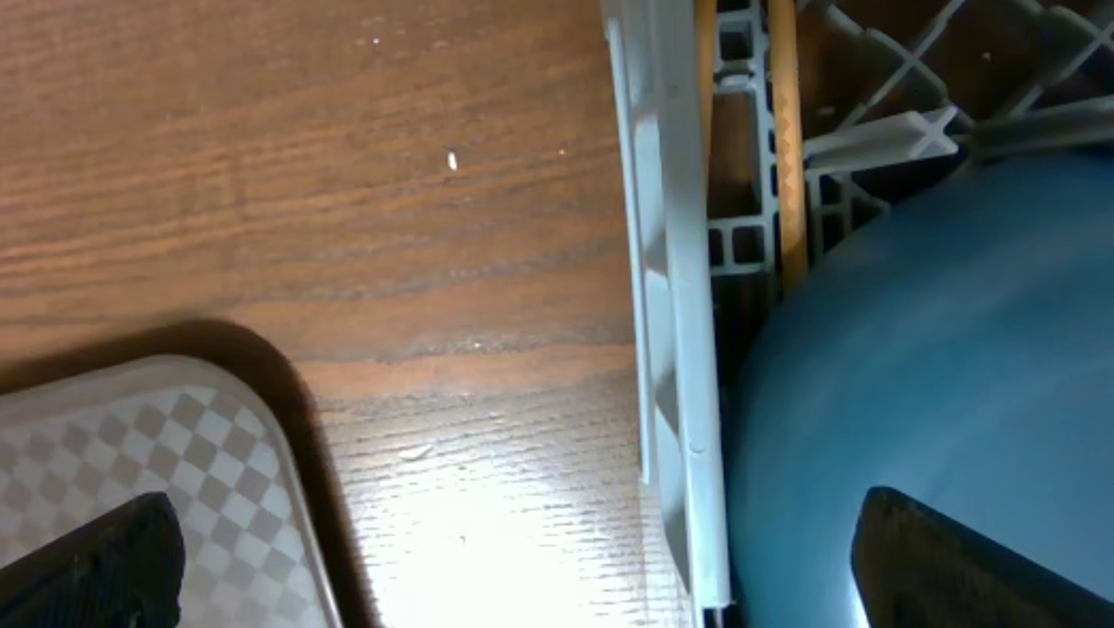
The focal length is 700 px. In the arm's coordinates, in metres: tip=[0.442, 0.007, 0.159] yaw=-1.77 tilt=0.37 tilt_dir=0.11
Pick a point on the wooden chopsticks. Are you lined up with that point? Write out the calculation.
Wooden chopsticks: pixel (777, 63)
Going straight down, the gripper lands at: (557, 355)
Offset right in the image ≈ 0.070 m
Offset up in the image ≈ 0.099 m
Image right, in the arm's axes = (cos(yaw), sin(yaw)) = (cos(-1.77), sin(-1.77)) = (-0.198, -0.980)
Image up, in the arm's axes = (-sin(yaw), cos(yaw)) = (0.980, -0.198)
Move = offset right × image right + offset up × image up = 0.070 × (-0.198, -0.980) + 0.099 × (0.980, -0.198) = (0.083, -0.088) m
Goal = tip + move = (0.442, 0.007) + (0.083, -0.088) = (0.525, -0.081) m
Distance to move = √(0.083² + (-0.088)²) = 0.121 m
Lined up (within 0.02 m)? 0.121 ≥ 0.02, so no
